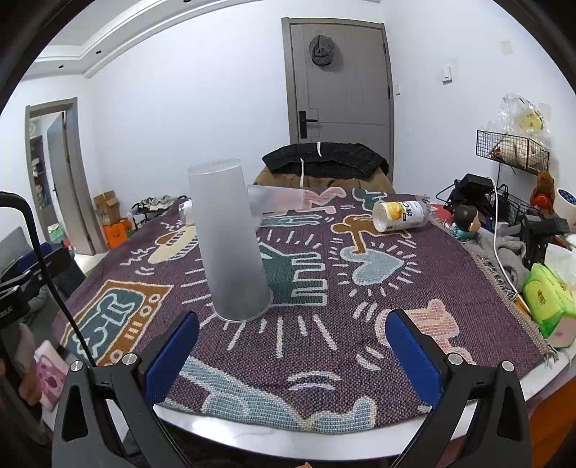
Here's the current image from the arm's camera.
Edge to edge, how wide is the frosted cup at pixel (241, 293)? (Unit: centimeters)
My estimate is 6.5 centimeters.
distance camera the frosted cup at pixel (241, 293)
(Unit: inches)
10.0 inches or so.
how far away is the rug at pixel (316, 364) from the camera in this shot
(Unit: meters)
I'd say 0.206 meters.
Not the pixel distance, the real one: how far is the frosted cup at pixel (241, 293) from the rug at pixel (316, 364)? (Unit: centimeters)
About 11.9 centimeters apart.
